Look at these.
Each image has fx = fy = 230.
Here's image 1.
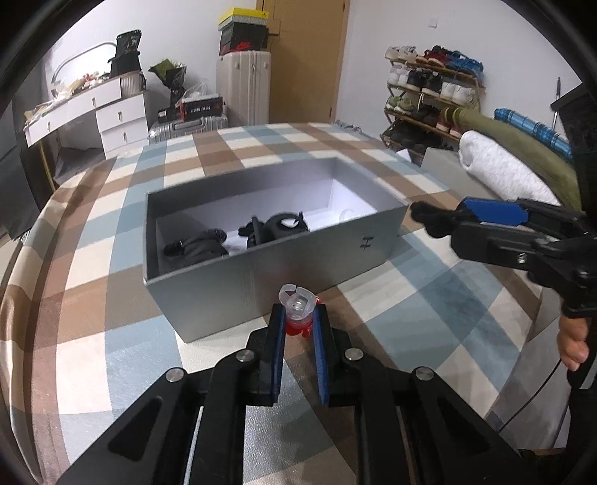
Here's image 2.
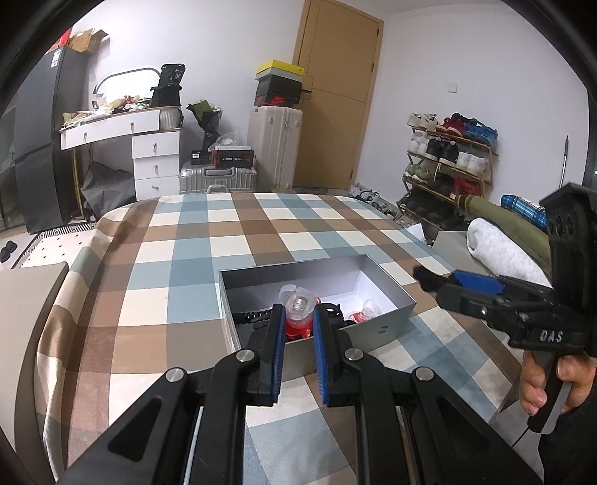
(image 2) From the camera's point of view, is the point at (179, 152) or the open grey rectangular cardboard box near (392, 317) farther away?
the point at (179, 152)
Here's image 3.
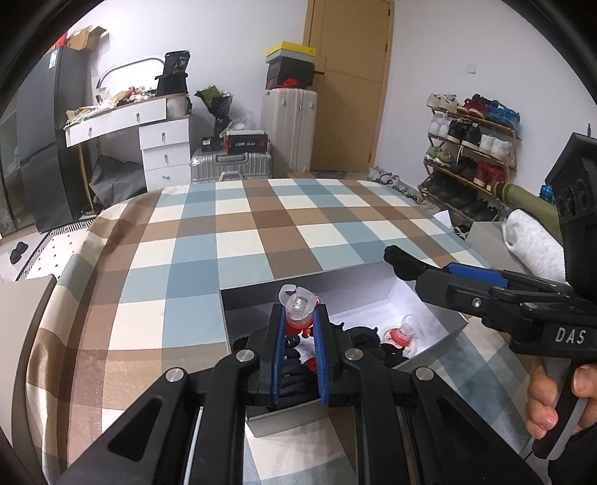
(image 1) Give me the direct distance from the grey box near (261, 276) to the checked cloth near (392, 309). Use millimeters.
about 107 mm
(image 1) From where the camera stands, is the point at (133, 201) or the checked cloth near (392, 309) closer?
the checked cloth near (392, 309)
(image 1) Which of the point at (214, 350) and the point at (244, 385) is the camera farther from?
the point at (214, 350)
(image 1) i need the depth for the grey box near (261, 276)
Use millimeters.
about 126 mm
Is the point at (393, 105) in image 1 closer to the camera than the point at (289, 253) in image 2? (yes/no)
no
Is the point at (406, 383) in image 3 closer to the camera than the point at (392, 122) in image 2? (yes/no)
yes
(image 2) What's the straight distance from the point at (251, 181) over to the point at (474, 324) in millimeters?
about 1283 mm
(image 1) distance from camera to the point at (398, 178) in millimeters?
about 353 mm
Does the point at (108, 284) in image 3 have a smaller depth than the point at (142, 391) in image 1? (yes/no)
no
